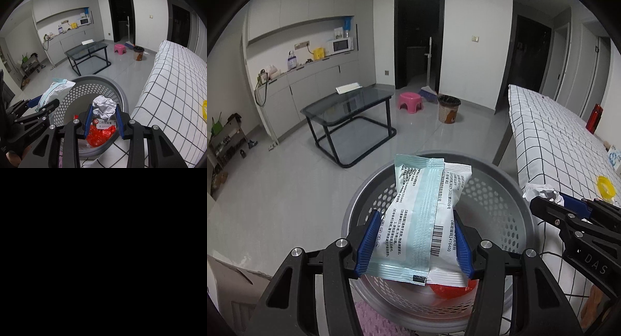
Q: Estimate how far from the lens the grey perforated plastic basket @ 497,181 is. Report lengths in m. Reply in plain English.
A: Close to 0.23 metres.
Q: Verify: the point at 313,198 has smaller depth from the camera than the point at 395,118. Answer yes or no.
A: yes
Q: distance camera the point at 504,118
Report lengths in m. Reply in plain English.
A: About 1.97 metres from the camera.
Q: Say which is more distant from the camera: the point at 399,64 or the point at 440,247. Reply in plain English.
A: The point at 399,64 sits farther back.
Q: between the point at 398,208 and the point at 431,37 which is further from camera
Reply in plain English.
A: It's the point at 431,37.
